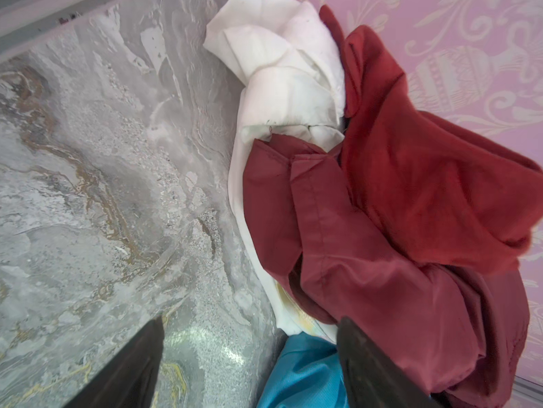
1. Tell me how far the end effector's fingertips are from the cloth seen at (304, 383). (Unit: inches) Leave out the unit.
7
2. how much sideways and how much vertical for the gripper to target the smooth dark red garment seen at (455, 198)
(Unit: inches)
right: 6, up: 1
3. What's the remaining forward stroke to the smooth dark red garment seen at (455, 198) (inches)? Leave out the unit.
3
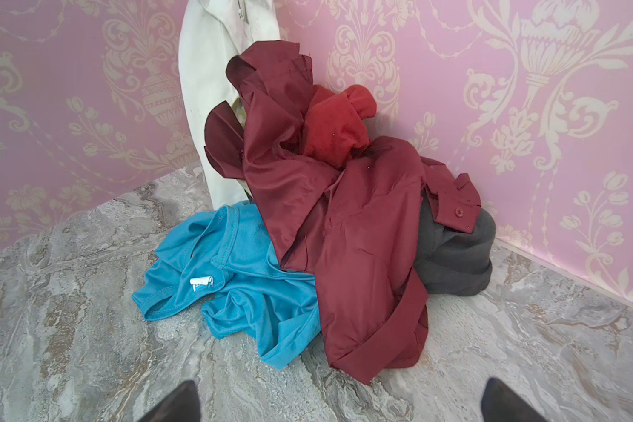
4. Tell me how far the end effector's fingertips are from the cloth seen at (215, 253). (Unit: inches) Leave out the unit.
12
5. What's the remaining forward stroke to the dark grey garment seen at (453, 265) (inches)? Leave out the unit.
10
